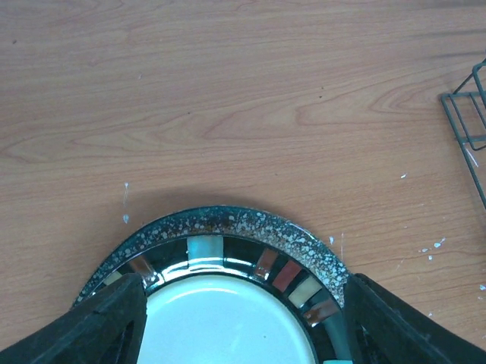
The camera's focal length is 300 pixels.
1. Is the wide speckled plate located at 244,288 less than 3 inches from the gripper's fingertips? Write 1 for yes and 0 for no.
0
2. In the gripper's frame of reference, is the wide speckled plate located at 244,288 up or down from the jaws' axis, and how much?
3.9 inches down
